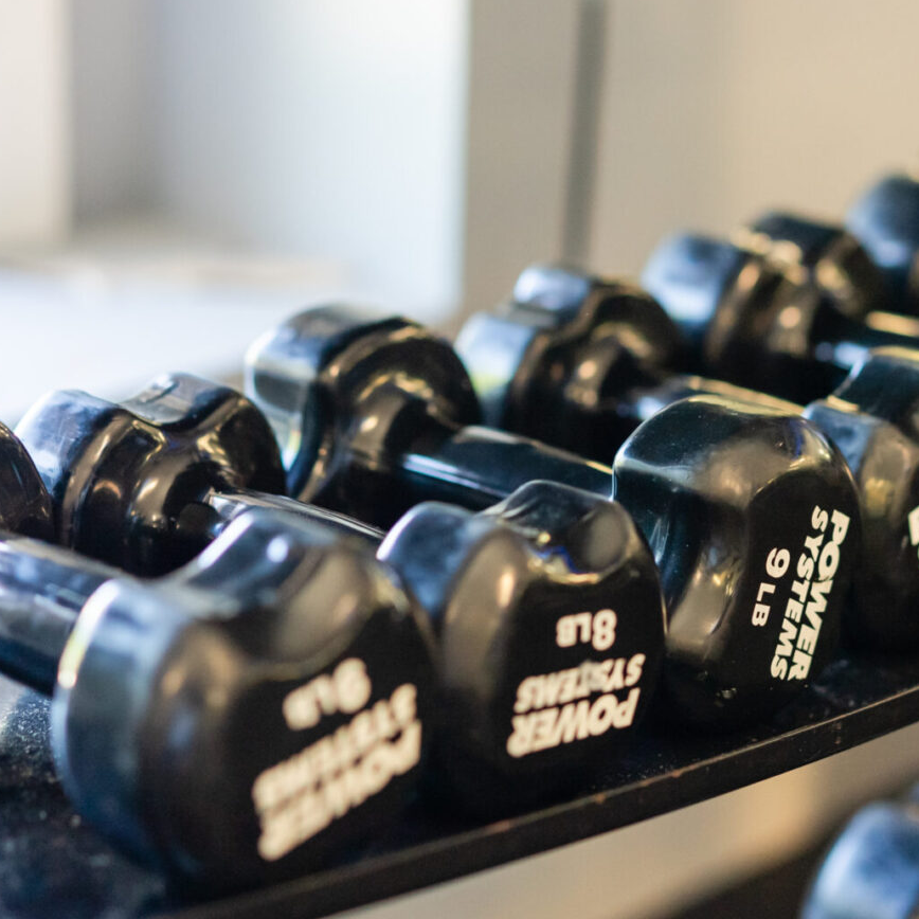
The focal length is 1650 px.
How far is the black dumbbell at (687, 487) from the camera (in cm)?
59.2
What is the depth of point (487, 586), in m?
0.525
